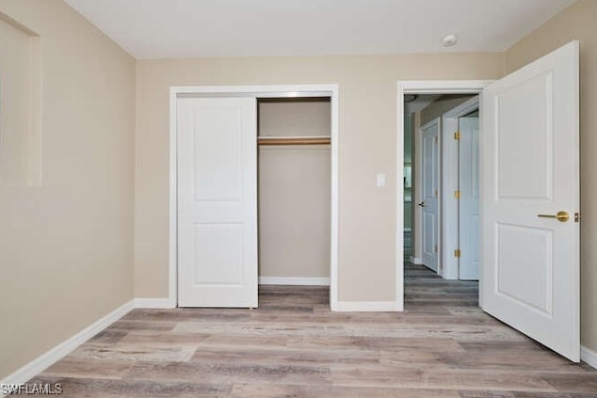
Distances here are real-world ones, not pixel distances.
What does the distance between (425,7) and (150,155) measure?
100 inches

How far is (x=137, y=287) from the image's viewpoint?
302cm

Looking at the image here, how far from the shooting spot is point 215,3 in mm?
2185

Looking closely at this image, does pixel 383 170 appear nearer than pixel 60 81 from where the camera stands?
No

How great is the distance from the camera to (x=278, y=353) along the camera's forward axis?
216cm

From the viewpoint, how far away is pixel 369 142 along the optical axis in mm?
2953

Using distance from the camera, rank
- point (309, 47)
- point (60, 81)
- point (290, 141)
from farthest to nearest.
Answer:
point (290, 141), point (309, 47), point (60, 81)

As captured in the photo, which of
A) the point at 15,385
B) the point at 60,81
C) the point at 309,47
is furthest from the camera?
the point at 309,47

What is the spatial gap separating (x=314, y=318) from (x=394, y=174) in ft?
4.76

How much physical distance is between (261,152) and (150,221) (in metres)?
1.49

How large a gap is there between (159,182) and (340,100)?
1832 mm

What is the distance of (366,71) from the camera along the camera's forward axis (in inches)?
116

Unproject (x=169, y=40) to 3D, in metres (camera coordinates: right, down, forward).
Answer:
(-1.07, -1.31, 2.69)

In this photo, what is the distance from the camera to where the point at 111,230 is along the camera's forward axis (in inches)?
105

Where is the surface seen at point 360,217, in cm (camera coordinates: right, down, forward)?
(56, 17, 296)

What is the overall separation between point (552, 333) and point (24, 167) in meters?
3.49

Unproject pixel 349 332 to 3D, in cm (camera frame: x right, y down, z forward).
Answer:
(39, 102, 249)

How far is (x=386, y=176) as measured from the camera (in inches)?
116

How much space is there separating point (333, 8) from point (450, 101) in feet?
8.10

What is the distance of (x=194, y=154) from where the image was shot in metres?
3.03

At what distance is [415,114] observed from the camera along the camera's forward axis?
5.20 metres

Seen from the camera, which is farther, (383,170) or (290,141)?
(290,141)
